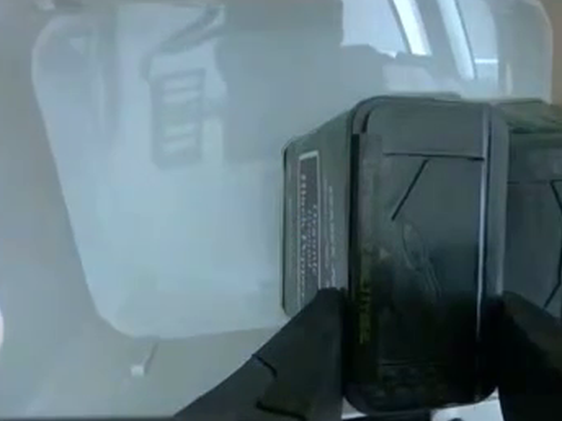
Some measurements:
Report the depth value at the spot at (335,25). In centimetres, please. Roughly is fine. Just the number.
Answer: 18
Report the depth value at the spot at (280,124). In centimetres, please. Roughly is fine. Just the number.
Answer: 19
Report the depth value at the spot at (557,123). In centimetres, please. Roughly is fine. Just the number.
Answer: 12
